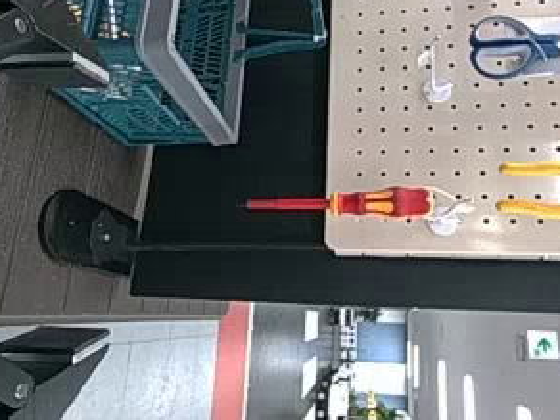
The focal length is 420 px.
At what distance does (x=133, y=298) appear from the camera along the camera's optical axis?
23.65 inches

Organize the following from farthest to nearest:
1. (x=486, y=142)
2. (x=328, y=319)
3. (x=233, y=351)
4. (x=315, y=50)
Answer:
(x=328, y=319) > (x=233, y=351) > (x=315, y=50) > (x=486, y=142)

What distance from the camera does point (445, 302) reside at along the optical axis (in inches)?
19.30

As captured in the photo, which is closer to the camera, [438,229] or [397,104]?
[438,229]

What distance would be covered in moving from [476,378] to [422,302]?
3543 millimetres

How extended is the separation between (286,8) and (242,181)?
27.5 centimetres

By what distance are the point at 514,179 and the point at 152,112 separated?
1.402 ft

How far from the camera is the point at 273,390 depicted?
11.247 feet

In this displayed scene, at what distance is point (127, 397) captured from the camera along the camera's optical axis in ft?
6.185

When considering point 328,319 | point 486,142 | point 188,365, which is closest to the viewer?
point 486,142

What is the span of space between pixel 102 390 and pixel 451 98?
69.71 inches

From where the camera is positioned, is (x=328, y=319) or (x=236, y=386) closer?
(x=236, y=386)

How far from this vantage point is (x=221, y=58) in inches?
22.18

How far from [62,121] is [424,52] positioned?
44.0cm

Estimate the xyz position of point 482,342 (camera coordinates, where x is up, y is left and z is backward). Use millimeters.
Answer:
(-1132, -1730, -3487)

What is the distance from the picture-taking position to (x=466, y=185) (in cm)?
48.1

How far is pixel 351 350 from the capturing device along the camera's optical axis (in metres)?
4.141

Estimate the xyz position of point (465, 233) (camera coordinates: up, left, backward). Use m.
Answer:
(-0.026, -0.213, -0.470)

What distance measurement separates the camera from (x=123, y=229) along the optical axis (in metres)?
0.559

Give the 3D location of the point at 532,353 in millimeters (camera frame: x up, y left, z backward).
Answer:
(-1190, -2085, -3350)

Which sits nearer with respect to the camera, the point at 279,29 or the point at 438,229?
the point at 438,229

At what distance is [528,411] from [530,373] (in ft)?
0.970

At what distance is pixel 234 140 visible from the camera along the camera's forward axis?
1.727 feet
